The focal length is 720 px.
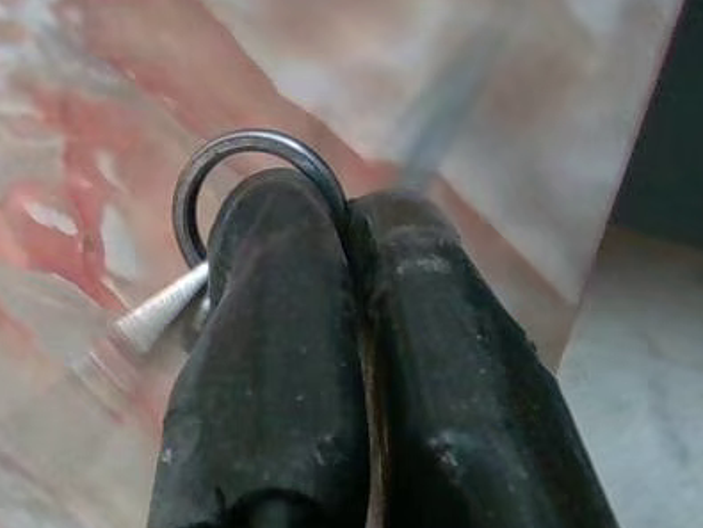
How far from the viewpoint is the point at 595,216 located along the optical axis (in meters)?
0.177

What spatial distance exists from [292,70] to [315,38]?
0.037 ft

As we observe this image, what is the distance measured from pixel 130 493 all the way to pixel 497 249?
0.265 metres

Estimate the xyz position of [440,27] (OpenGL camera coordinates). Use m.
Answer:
(0.020, 0.053, -0.160)

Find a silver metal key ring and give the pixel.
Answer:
(251,141)

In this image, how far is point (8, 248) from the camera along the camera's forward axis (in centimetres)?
27.3

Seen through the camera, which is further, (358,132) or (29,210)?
(29,210)

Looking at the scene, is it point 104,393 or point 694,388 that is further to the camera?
point 694,388

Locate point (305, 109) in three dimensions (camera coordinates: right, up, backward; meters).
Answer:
(-0.013, 0.041, -0.185)

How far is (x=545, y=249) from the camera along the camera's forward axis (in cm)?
18.7

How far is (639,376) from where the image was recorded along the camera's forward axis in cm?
95.9

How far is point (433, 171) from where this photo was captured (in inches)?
7.24

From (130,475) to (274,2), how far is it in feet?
0.882

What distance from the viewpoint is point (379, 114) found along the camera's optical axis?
0.179m

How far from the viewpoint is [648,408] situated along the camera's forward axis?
0.928 m

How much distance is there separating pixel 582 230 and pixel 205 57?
10.7 cm

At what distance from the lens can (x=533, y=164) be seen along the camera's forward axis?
17.4cm

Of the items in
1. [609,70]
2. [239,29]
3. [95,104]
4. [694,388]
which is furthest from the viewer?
[694,388]
